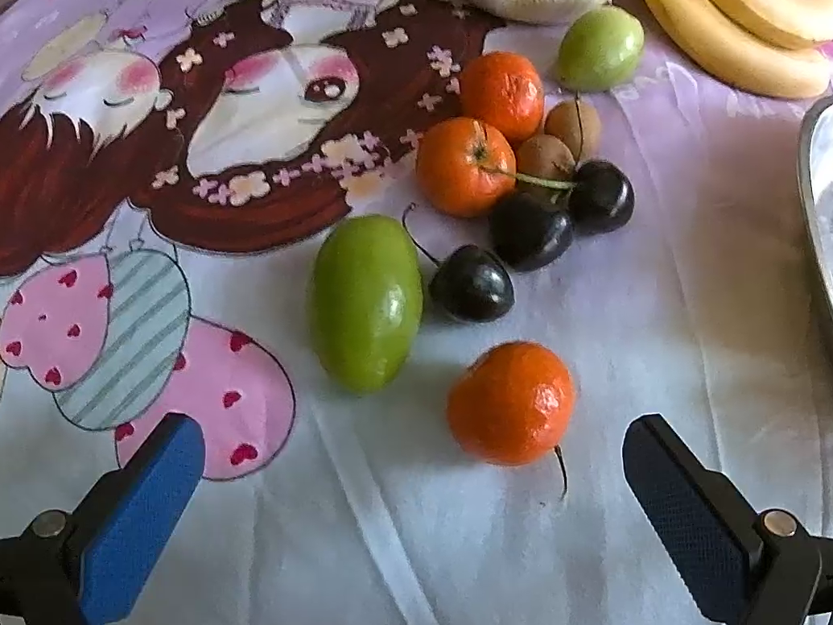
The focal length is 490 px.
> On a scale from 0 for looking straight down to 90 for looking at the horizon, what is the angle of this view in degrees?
23
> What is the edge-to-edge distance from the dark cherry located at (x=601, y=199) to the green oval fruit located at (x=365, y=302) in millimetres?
63
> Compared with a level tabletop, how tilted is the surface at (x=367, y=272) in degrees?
6
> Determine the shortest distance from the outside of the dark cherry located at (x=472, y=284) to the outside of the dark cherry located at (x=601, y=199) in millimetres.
38
